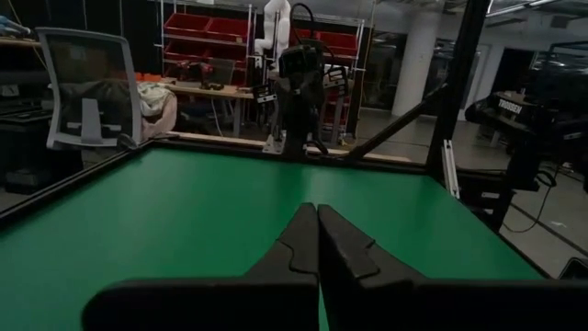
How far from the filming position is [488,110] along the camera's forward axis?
2.734 feet

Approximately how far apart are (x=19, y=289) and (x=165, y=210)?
20.0cm

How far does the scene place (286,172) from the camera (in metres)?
0.698

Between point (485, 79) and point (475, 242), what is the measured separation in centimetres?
522.7

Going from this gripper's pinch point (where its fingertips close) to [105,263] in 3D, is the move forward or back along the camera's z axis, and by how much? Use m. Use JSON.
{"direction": "forward", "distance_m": 0.239}

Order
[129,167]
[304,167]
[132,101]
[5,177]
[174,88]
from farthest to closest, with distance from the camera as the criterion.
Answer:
1. [174,88]
2. [5,177]
3. [132,101]
4. [304,167]
5. [129,167]

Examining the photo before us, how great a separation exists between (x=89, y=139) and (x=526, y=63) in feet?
18.905

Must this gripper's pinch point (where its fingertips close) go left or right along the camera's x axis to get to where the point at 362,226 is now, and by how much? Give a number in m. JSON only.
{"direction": "right", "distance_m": 0.099}

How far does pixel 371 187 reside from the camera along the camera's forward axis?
0.663 m

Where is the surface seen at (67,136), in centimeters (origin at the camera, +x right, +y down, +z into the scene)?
(-138.3, -19.4, 178.0)

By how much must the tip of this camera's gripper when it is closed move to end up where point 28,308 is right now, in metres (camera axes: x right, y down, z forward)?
(-0.264, 0.114, 0.170)

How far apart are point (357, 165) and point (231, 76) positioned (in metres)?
2.781

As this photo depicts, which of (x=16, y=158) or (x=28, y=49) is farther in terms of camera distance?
(x=28, y=49)

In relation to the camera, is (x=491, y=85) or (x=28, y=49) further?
(x=491, y=85)

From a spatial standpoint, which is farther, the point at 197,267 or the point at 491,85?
the point at 491,85

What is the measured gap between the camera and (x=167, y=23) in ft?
11.657

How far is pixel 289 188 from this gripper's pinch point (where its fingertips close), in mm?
503

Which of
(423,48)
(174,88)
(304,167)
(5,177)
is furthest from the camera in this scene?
(423,48)

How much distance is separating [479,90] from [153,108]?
4861mm

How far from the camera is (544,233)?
7.881 ft

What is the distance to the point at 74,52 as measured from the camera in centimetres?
172.8

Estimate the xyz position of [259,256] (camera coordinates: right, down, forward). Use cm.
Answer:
(-4.8, 11.5, 39.3)

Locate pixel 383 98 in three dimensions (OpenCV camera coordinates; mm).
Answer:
(1411, -1126, 4799)

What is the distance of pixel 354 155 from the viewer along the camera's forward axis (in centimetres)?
78.2

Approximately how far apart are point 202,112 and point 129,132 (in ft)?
4.780

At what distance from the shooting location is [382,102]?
189.86 inches

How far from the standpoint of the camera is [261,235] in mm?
438
